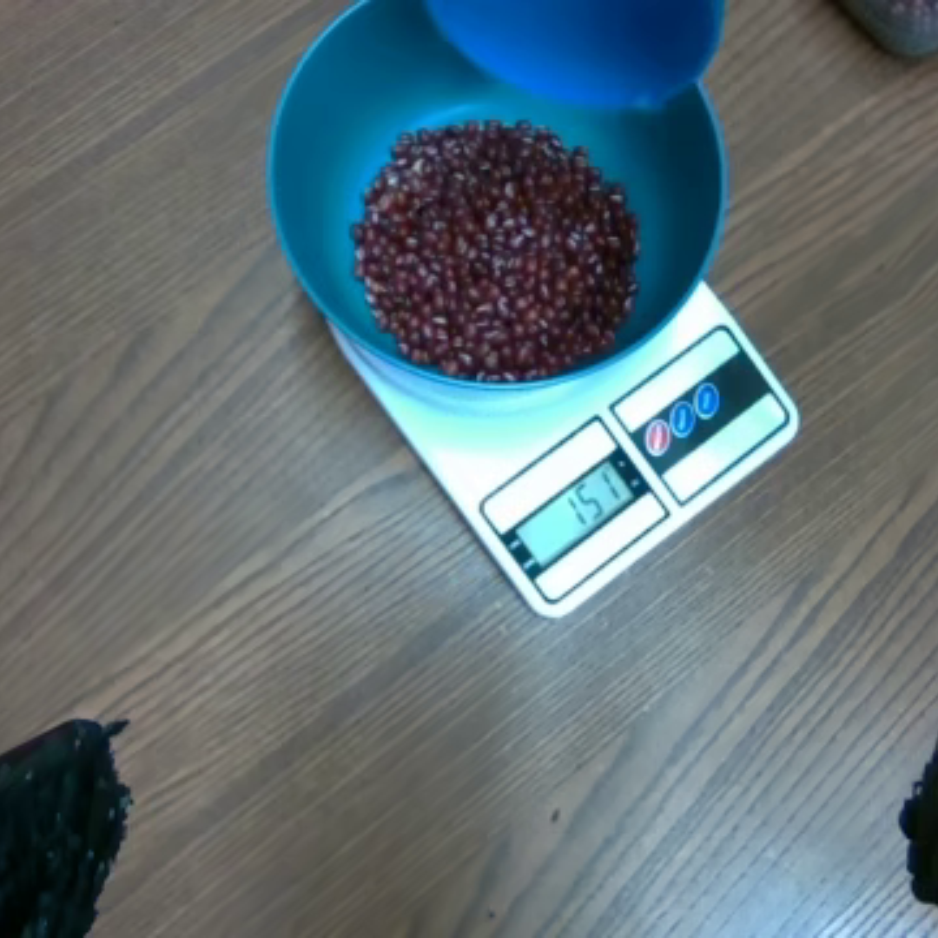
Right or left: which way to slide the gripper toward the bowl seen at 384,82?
left

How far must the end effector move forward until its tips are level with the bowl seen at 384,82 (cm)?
31 cm

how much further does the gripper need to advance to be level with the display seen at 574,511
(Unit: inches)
10 in

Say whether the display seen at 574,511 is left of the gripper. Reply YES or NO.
NO

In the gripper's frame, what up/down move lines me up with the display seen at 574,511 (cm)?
down 11 cm

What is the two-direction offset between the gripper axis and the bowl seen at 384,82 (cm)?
left 6 cm; up 6 cm

